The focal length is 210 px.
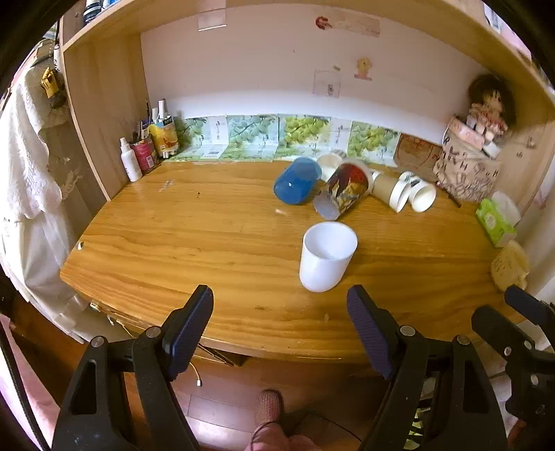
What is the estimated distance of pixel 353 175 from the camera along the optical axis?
37.4 centimetres

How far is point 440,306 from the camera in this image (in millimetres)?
263

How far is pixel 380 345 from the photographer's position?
69mm

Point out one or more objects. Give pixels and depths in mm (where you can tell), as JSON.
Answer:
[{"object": "upright white cup", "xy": [326, 257]}, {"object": "wooden worktop", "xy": [194, 243], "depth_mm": 355}, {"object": "tissue pack", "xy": [494, 222]}]

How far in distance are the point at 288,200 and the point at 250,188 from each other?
102mm

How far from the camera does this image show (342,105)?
1.625 feet

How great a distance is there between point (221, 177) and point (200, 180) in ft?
0.174

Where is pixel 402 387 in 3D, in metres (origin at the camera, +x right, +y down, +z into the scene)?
(0.038, 0.048, 0.044)

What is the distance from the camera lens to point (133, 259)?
325 millimetres

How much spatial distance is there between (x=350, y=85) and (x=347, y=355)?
0.599 metres

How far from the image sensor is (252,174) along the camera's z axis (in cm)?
50.2

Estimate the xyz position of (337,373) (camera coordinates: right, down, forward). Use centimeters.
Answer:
(27.2, 64.6, 79.3)

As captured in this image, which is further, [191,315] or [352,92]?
[352,92]

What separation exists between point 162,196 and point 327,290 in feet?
1.364

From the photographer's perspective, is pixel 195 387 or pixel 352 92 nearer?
pixel 352 92

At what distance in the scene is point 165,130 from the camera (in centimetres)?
51.1

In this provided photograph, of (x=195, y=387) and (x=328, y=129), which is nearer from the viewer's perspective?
(x=328, y=129)

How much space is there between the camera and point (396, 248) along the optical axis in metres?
0.350
